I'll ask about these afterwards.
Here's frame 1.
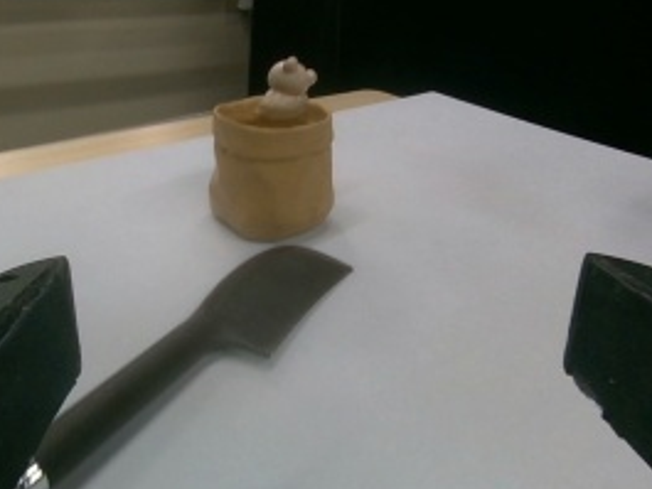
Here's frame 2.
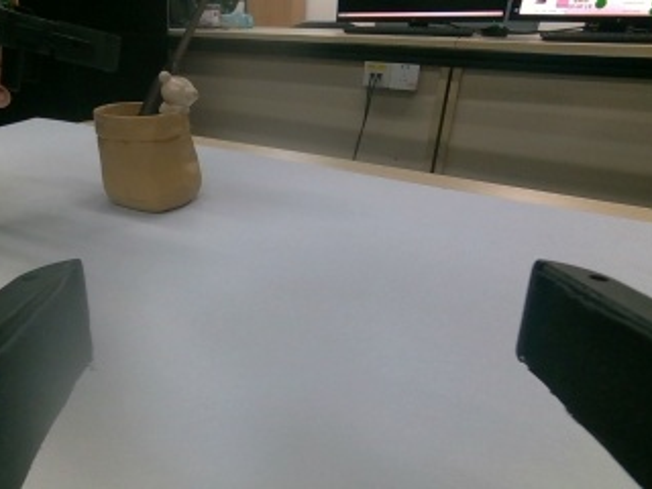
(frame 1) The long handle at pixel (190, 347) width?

approx. 2 cm

